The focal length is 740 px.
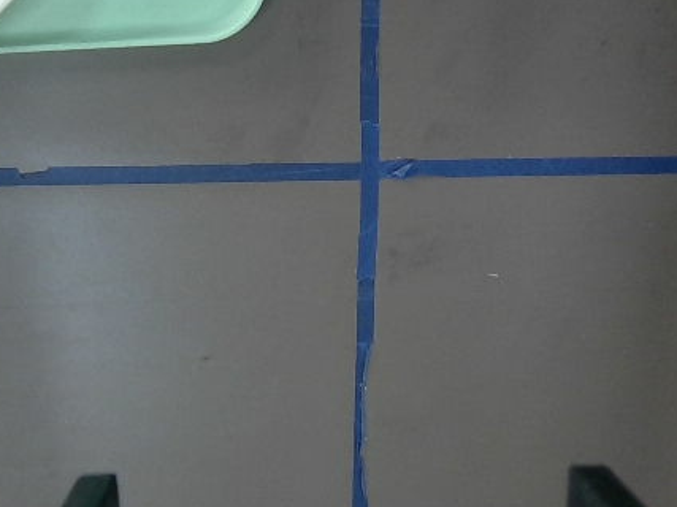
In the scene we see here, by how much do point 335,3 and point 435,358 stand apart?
20.8 centimetres

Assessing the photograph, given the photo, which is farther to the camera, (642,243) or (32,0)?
(642,243)

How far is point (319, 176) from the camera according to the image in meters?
0.397

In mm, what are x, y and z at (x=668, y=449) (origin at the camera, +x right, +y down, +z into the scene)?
(202, 120, 473)

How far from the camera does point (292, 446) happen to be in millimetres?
446

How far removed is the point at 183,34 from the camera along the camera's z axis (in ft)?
1.176

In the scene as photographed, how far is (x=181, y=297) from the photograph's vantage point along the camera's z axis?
410 millimetres

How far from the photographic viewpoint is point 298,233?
0.406 meters

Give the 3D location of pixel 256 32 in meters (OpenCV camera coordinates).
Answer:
(-0.042, -0.113, 0.370)

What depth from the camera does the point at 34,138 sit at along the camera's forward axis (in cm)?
37.5

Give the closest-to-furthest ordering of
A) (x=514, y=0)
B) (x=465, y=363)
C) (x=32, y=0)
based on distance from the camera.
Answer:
(x=32, y=0)
(x=514, y=0)
(x=465, y=363)

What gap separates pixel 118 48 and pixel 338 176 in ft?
0.437

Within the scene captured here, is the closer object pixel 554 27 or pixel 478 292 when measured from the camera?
pixel 554 27

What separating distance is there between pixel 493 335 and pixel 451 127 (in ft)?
0.410

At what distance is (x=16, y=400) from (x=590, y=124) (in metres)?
0.358

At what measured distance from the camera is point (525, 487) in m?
0.471

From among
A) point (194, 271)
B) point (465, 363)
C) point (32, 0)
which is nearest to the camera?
point (32, 0)

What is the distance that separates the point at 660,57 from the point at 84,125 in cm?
30.5

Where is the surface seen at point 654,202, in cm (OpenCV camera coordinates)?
(17.4, -2.9, 42.2)

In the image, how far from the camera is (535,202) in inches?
16.32

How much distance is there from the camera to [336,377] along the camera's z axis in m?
0.435

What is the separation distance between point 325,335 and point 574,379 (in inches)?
5.96

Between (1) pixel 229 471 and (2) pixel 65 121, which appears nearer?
(2) pixel 65 121
